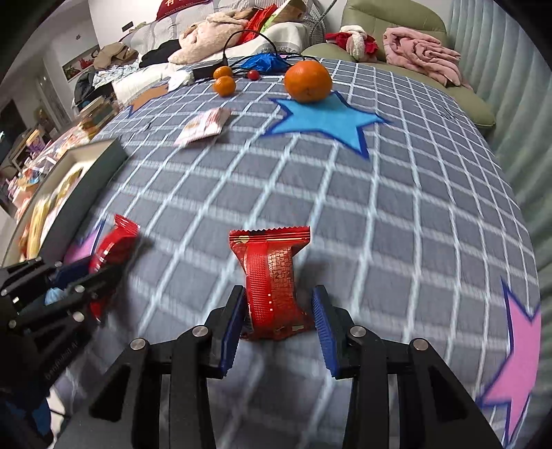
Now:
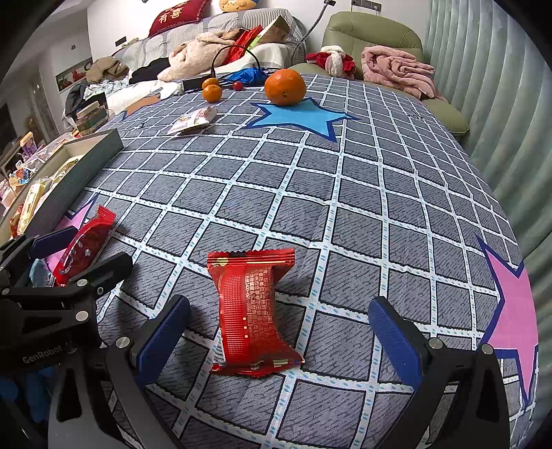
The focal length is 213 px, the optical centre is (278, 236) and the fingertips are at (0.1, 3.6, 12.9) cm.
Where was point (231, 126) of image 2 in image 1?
[247, 133]
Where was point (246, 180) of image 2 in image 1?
[266, 217]
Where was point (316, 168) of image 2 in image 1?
[348, 201]
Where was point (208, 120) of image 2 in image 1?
[221, 124]
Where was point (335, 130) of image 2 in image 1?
[367, 139]
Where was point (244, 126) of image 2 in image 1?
[262, 133]
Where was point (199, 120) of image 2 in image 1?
[209, 127]
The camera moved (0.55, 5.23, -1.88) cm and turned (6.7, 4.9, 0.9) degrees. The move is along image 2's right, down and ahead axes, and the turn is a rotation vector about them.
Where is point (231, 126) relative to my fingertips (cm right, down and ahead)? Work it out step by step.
Match in image 1: (247, 133)
Lens distortion: too large to triangulate
Estimated depth ≈ 24.2 cm
Right of the camera ≈ -6.0 cm
Down from the camera ≈ -14.1 cm
Offset = (right, down, depth) − fingertips = (-6.0, -14.1, 24.2) − (0.1, 3.6, 12.9) = (-6.1, -17.7, 11.3) cm
Between the fingers? no
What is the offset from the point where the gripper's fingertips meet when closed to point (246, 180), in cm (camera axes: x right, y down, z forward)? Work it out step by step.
Match in image 1: (266, 217)
Lens distortion: small
Corrected for the turn = (266, 217) rotated by (-6.7, -4.9, -0.9) degrees = (248, 242)
Shift in y = 242 − 180 = 62 px
Pixels from centre = 242 − 236 = 6 px
Depth = (focal length × move down − pixels from centre × move ahead) / shift = (213 × 5.23 − 6 × (-1.88)) / 62 = (1113.99 − (-11.28)) / 62 = 1125.27 / 62 = 18.1 cm
Right of the camera ≈ -2.8 cm
Down from the camera ≈ -4.9 cm
Offset = (right, down, depth) − fingertips = (-2.8, -4.9, 18.1) − (0.1, 3.6, 12.9) = (-2.9, -8.5, 5.2) cm
Between the fingers? no
